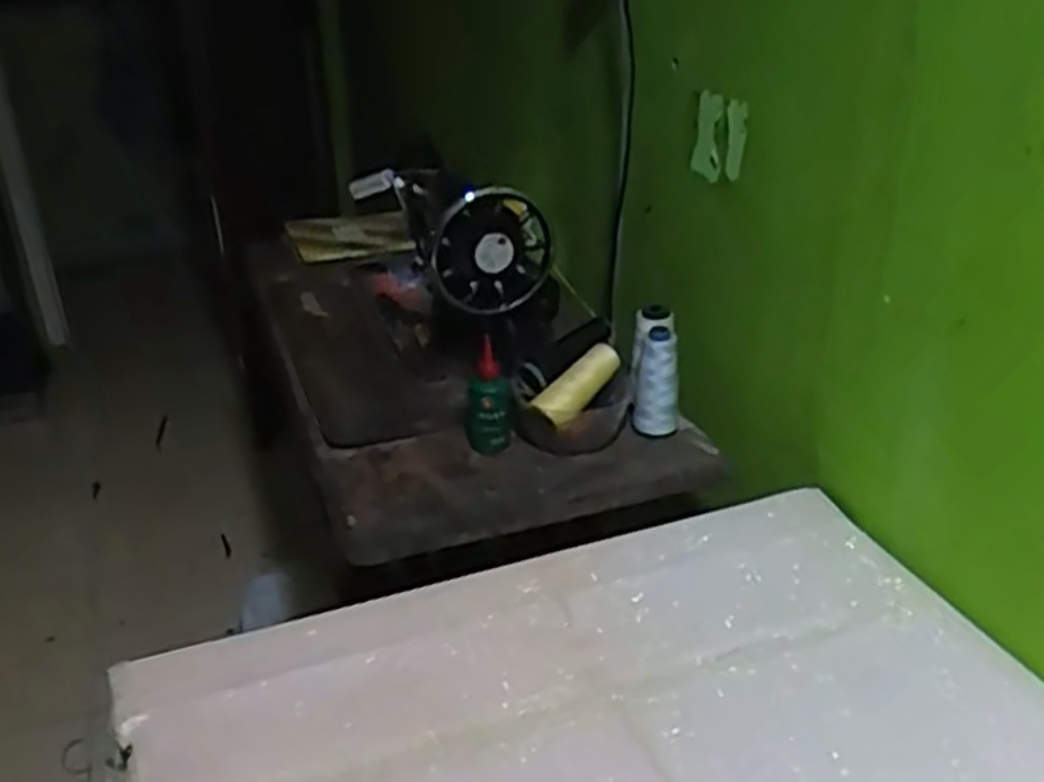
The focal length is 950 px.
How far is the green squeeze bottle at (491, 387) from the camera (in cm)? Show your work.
Opposite edges: (486, 334), (486, 455)
True size ≈ 12.2 cm
Size in the image = 455 − 334 = 121 px
Depth = focal length × true size / size in the image = 950 × 12.2 / 121 = 95.8 cm
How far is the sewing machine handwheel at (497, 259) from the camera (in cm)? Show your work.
Opposite edges: (489, 186), (489, 316)
True size ≈ 13.8 cm
Size in the image = 316 − 186 = 130 px
Depth = focal length × true size / size in the image = 950 × 13.8 / 130 = 100.8 cm
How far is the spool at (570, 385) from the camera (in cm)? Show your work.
Opposite edges: (544, 415), (617, 352)
True size ≈ 9.9 cm
Size in the image = √((617 − 544)² + (415 − 352)²) = 96 px
Depth = focal length × true size / size in the image = 950 × 9.9 / 96 = 98.0 cm
